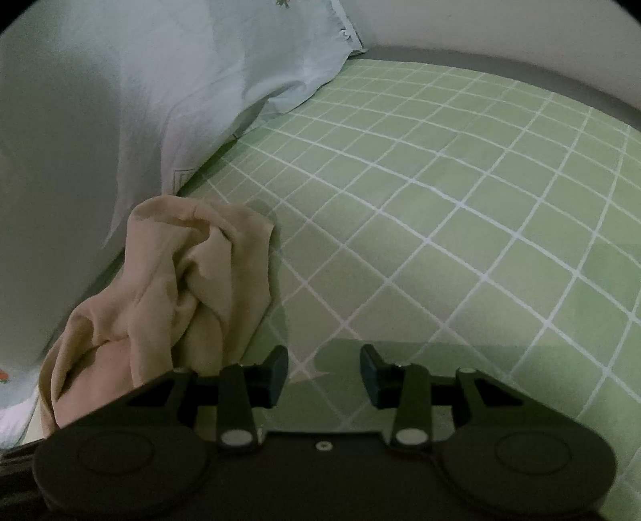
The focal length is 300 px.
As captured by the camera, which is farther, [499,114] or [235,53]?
[235,53]

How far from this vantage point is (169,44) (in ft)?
0.846

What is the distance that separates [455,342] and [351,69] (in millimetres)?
430

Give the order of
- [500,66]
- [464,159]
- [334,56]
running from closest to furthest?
[464,159] < [500,66] < [334,56]

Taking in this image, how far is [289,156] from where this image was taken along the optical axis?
0.307 meters

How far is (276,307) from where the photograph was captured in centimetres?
20.7

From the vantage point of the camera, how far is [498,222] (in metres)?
0.167

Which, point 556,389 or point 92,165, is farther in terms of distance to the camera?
point 92,165

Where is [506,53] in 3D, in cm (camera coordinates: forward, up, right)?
(25.2, 28.7, 23.5)

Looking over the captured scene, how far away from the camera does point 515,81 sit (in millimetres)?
234

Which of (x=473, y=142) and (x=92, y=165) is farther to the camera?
(x=92, y=165)

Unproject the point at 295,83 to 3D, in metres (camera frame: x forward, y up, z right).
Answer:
(0.382, 0.288, -0.045)

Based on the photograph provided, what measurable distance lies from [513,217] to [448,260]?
5.6cm

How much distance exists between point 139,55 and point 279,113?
22.5cm

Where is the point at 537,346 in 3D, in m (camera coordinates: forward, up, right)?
(0.122, -0.037, 0.109)

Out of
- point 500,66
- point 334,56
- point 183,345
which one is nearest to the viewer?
point 183,345

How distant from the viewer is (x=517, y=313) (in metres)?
0.135

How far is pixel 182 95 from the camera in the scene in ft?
1.012

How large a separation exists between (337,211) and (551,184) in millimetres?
169

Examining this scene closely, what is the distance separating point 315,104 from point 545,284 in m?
0.349

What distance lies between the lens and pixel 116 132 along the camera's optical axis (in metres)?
0.284

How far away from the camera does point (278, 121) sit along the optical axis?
374 mm

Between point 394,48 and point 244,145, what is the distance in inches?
11.95
